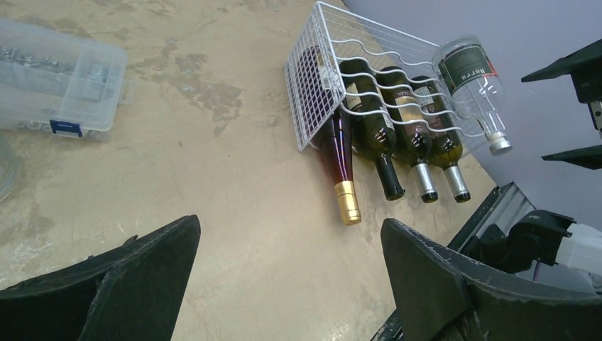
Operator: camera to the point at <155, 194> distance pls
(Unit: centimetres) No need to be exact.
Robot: 38 centimeters
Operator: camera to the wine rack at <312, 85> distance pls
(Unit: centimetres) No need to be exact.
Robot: 49 centimeters
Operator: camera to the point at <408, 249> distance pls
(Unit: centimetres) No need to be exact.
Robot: 11 centimeters
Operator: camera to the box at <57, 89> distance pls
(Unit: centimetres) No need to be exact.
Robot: 35 centimeters
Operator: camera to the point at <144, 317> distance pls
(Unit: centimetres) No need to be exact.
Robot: 10 centimeters
